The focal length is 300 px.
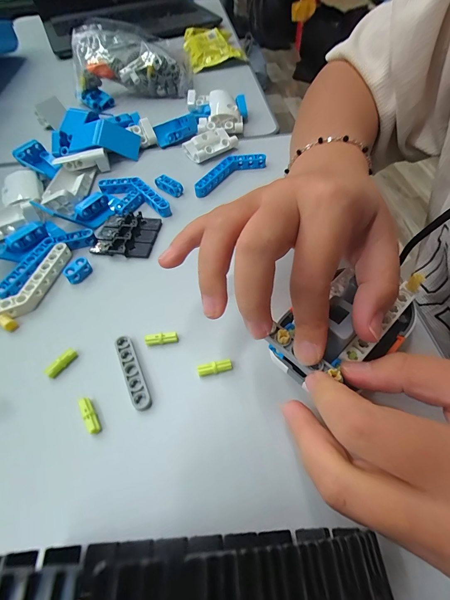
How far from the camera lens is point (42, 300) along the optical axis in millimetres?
215

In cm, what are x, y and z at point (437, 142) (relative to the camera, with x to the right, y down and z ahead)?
(18.7, -13.8, 26.5)

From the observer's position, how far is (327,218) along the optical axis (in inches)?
5.20

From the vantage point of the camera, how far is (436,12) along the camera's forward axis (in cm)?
20.5

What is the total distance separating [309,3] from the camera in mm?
1704

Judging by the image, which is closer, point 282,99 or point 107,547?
point 107,547

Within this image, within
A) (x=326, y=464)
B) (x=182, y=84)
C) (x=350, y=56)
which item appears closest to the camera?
(x=326, y=464)

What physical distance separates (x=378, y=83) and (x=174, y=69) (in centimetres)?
26.1

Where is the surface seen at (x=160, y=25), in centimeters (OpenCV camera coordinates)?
(-11.7, -49.8, 54.5)

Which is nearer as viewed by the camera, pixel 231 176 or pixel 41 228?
pixel 41 228

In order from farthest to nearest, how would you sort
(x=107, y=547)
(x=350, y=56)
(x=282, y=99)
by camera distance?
(x=282, y=99) > (x=350, y=56) > (x=107, y=547)

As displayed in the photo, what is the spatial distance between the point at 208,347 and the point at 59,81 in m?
0.629

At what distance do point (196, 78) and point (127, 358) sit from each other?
437 millimetres

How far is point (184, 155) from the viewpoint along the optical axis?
1.043 feet

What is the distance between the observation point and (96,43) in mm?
375

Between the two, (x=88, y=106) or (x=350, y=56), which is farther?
(x=88, y=106)

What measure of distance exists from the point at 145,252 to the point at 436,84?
0.268 metres

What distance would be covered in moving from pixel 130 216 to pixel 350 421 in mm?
229

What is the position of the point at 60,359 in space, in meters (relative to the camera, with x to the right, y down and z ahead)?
(-0.100, 0.036, 0.183)

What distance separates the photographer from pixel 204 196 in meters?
0.278

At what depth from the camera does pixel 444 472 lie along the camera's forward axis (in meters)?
0.092

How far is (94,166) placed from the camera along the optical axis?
0.975ft

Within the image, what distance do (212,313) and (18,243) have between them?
0.187 metres
